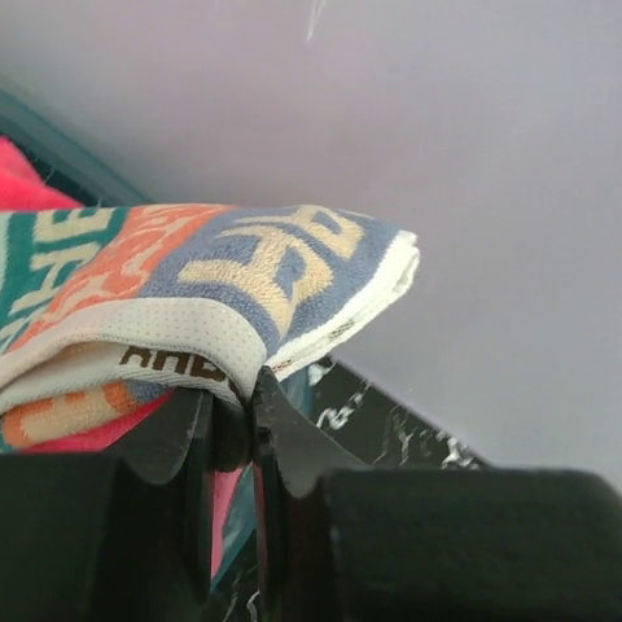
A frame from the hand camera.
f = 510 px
- Compared with the jaws, is the towel at [0, 311] on the left or the right?
- The towel at [0, 311]? left.
- How far ahead, along the approach direction, is the towel at [0, 311] from the gripper fingers (m)?
- 0.068 m along the approach axis.
